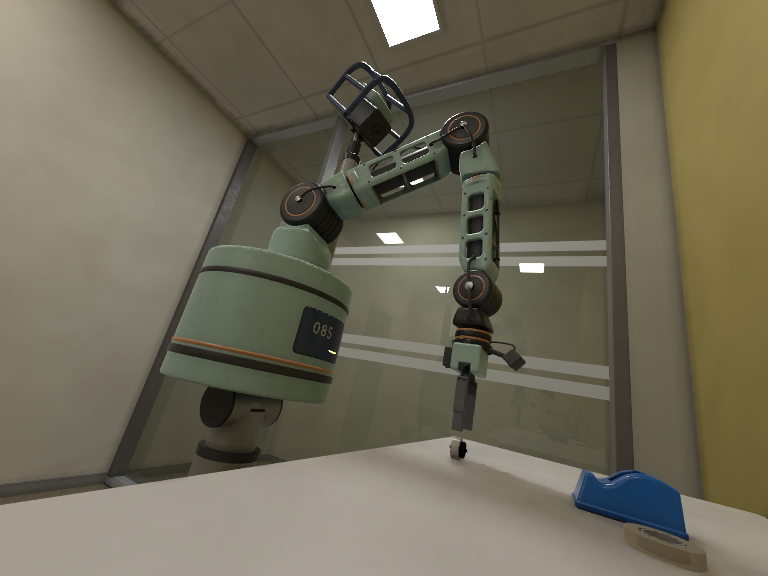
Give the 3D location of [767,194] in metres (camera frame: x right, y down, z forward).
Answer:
(0.786, -0.192, 0.642)

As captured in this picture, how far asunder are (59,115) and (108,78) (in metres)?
0.37

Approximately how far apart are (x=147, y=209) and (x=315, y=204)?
1.87 m

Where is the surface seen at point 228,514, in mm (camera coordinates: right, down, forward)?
(-88, 128, 177)

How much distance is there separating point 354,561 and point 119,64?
2.69 metres

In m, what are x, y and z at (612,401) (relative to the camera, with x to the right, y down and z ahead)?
(0.744, 0.370, 1.020)

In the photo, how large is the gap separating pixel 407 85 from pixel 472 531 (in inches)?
86.91

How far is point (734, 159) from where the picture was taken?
2.503ft

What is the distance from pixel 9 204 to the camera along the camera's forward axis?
1481 mm

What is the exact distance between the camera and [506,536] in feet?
0.76

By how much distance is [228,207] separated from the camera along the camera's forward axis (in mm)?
2448

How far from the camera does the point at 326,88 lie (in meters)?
2.05

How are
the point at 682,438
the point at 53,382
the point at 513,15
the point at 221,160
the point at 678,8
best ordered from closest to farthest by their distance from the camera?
the point at 682,438 → the point at 678,8 → the point at 513,15 → the point at 53,382 → the point at 221,160

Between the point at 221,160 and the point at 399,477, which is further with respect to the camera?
the point at 221,160

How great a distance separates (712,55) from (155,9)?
258.2cm

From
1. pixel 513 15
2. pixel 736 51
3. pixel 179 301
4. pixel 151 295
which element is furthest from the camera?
pixel 179 301

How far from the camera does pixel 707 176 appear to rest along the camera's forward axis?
89.1cm

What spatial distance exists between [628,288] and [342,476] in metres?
1.20

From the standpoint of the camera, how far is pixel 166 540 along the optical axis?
0.464 feet

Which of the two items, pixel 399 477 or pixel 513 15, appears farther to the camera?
pixel 513 15

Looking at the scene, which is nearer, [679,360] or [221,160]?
[679,360]

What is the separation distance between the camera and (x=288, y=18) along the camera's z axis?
1690 millimetres

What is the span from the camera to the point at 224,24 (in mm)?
1789
